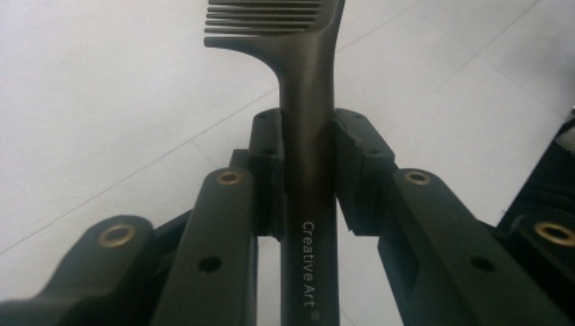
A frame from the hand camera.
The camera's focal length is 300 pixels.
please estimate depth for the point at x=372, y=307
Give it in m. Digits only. 0.185
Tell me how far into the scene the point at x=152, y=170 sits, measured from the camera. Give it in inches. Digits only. 8.0
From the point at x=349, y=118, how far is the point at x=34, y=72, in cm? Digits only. 25.2
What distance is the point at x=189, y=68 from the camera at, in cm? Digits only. 24.9
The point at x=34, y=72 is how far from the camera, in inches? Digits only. 8.8
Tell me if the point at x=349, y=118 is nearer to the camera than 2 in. nope
